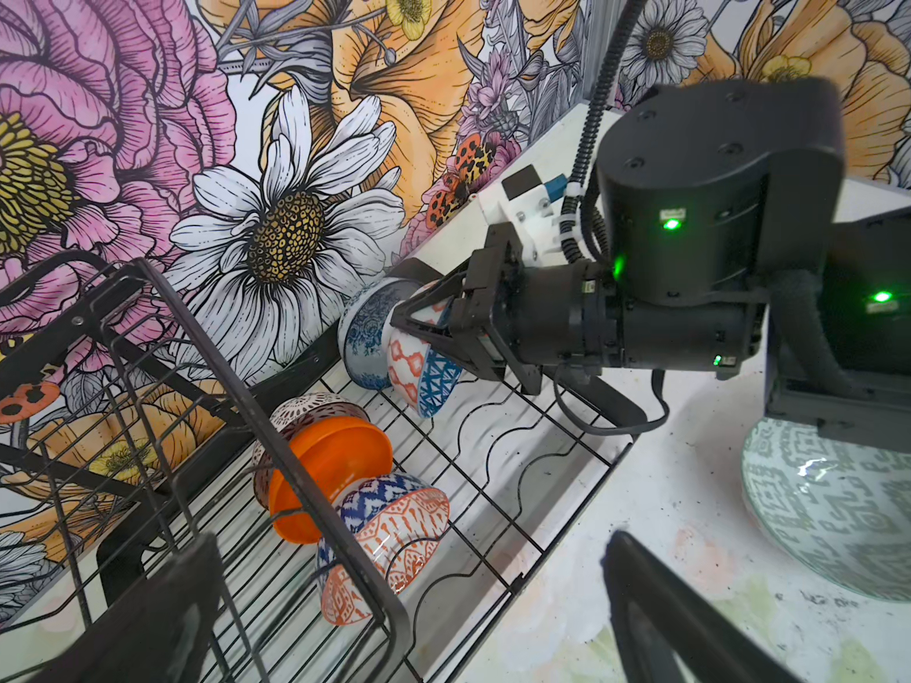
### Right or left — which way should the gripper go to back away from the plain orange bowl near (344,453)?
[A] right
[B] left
[A]

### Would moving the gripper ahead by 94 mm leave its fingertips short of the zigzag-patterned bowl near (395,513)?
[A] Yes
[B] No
[A]

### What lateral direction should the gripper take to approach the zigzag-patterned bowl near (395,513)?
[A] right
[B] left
[B]

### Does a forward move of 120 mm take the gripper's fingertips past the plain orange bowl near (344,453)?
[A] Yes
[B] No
[B]

